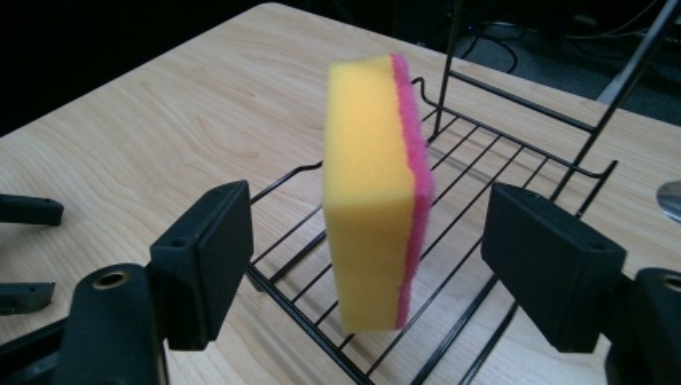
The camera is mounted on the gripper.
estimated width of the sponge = 2.8 cm
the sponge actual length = 11.9 cm
